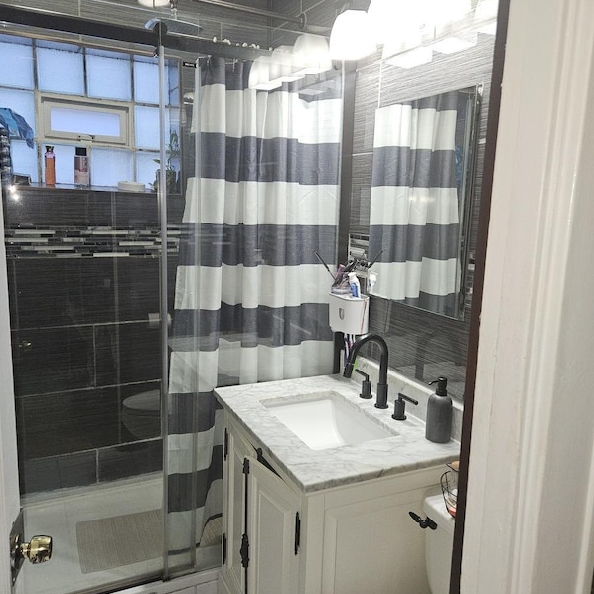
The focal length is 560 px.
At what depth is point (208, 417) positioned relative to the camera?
7.28 feet

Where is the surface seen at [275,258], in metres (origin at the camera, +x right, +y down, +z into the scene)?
(-0.08, -0.15, 2.19)

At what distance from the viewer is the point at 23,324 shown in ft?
8.49

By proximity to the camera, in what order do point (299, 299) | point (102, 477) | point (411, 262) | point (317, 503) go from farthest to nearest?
point (102, 477) > point (299, 299) > point (411, 262) > point (317, 503)

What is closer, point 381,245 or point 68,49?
point 381,245

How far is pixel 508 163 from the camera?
626 millimetres

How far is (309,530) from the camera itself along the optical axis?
4.81ft

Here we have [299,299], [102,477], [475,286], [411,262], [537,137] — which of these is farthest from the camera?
[102,477]

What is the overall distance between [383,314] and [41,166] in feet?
5.51

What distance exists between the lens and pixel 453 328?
176 centimetres

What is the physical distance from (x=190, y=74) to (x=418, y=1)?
0.80 meters

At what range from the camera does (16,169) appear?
97.1 inches

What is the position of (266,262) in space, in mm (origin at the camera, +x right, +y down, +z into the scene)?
(-118, -134, 2192)

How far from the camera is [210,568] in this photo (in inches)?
90.1

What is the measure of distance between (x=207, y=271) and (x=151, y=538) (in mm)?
1211

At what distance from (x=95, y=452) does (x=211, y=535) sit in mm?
903

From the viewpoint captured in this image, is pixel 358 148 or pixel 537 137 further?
pixel 358 148

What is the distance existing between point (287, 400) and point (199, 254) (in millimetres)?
633

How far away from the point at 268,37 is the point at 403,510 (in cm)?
171

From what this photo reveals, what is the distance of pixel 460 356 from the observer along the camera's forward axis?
5.69 feet

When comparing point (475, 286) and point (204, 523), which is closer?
point (475, 286)

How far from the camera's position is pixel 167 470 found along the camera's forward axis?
87.5 inches

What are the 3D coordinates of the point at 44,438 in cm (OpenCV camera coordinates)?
(-123, 69, 274)
